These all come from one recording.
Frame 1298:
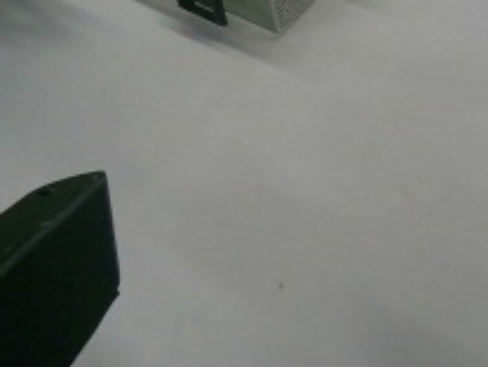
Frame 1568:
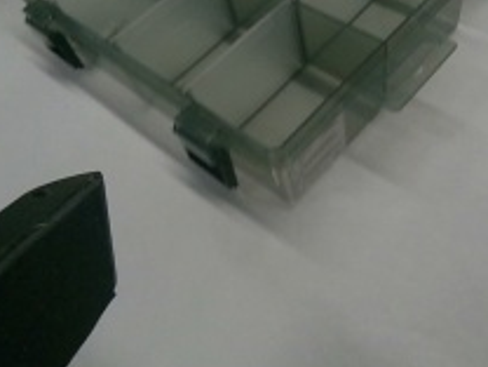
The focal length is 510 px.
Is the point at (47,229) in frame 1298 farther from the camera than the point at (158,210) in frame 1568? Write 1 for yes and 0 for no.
0

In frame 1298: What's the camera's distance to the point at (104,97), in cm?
23.2

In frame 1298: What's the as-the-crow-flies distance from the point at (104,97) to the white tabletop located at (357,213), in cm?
12.4

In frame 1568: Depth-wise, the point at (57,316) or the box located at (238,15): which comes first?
point at (57,316)

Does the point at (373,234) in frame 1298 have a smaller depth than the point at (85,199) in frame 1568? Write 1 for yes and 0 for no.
0

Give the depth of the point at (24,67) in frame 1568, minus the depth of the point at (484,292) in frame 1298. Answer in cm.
13.9

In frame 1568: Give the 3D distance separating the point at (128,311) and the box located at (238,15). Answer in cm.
15.0

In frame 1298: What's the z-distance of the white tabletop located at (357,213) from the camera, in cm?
17.6

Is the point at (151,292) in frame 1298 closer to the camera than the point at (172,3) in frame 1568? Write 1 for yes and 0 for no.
1

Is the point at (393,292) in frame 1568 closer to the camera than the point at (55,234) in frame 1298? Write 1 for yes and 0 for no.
0

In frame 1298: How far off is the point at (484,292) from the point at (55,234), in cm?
13.0

